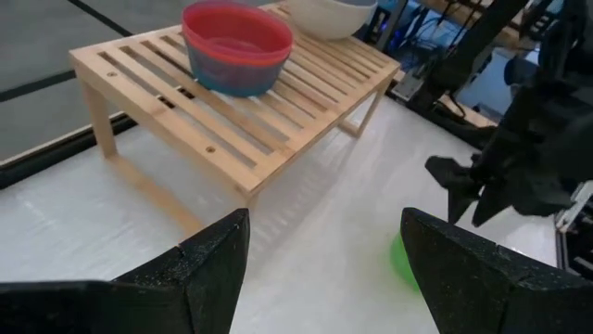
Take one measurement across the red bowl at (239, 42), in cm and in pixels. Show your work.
True size: about 10.3 cm
Edge pixels: (184, 34), (283, 63)
Size in the image = sqrt((283 - 184)^2 + (63 - 34)^2) = 103 px
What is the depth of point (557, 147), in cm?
28.0
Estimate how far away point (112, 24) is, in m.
2.23
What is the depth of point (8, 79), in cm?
158.5
